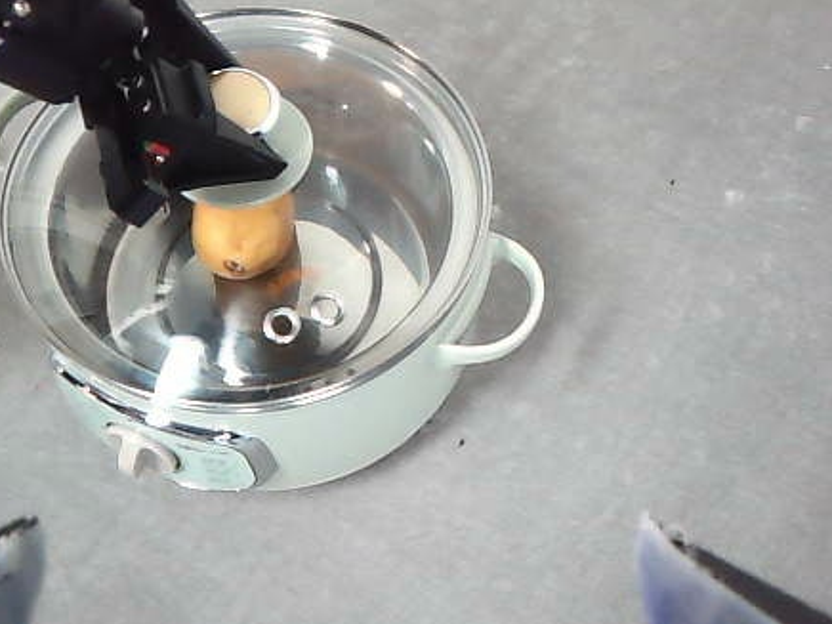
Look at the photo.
Measured from the fingertips, the potato at pixel (x=245, y=231) is 329 millimetres away.
